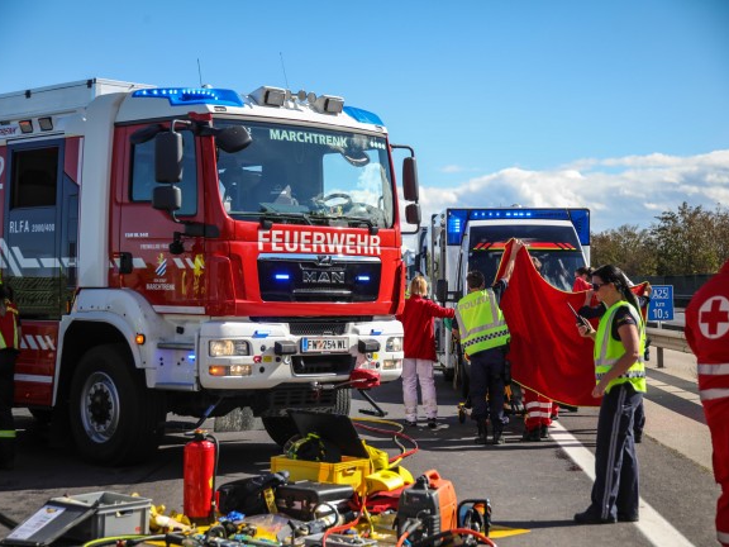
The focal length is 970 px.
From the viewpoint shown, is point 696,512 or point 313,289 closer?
point 696,512

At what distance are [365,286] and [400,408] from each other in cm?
500

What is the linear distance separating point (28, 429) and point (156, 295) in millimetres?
4120

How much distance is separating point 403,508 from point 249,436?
6.11 meters

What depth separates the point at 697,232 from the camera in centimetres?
5689

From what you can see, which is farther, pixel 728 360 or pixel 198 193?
pixel 198 193

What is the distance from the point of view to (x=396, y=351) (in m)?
9.95

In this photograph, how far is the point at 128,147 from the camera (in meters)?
9.36

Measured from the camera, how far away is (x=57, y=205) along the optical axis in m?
9.96

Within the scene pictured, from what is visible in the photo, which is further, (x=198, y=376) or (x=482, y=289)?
(x=482, y=289)

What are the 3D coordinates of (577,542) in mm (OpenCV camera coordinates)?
(1452, 1831, 6615)

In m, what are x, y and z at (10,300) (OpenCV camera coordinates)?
(-3.57, 0.27, 9.75)

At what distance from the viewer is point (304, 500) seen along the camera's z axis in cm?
632

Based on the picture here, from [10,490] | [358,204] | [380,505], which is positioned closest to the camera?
[380,505]

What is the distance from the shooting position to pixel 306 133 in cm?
967

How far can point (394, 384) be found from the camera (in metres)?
19.1

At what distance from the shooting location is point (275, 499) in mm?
6493

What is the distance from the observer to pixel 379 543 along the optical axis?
6.04m

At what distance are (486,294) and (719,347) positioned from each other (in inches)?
220

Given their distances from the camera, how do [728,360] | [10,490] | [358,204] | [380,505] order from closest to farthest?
[728,360] < [380,505] < [10,490] < [358,204]

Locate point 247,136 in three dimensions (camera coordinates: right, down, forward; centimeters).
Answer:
(-105, -124, 871)

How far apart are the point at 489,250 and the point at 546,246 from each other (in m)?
0.92

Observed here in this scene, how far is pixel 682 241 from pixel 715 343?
54644 millimetres
